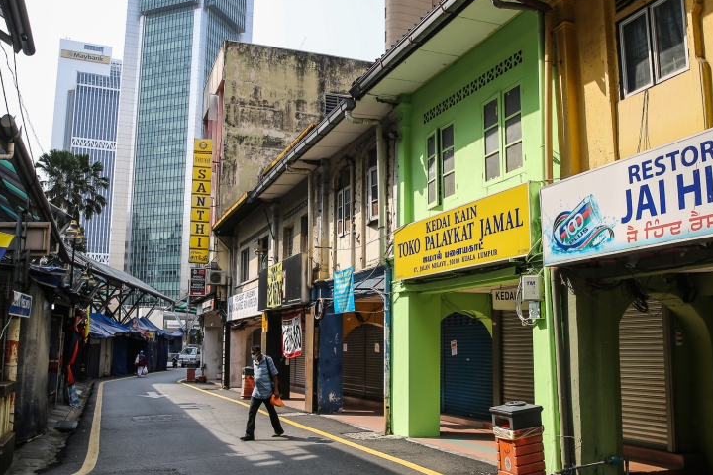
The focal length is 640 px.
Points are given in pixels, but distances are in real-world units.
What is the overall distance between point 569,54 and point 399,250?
535 cm

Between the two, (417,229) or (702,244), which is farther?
(417,229)

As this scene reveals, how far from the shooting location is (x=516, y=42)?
1027 centimetres

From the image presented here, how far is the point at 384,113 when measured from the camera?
14.3m

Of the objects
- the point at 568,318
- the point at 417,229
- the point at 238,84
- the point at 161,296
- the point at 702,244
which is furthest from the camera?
the point at 161,296

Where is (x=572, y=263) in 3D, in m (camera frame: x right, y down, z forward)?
(2.67, 0.33, 7.95)

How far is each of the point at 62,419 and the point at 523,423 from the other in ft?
39.9

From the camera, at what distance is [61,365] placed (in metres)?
18.9

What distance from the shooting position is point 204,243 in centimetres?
2997

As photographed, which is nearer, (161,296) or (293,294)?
(293,294)

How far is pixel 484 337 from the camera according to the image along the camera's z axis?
1464 centimetres

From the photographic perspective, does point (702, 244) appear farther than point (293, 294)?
No

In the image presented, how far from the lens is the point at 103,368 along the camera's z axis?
3699cm

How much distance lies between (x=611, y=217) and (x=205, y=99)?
3241cm

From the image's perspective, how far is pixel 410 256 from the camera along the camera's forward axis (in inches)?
490

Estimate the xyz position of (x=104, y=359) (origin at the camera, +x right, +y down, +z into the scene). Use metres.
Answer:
(-14.87, 7.21, 37.19)

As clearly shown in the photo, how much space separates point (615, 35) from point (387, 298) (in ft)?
23.4

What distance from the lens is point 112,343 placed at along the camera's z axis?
39505mm

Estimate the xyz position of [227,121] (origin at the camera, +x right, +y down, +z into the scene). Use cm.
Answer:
(-590, -530, 2909)

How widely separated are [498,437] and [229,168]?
912 inches

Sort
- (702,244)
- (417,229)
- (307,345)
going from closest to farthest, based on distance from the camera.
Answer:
(702,244), (417,229), (307,345)

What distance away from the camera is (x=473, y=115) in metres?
11.4

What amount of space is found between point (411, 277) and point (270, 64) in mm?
20744
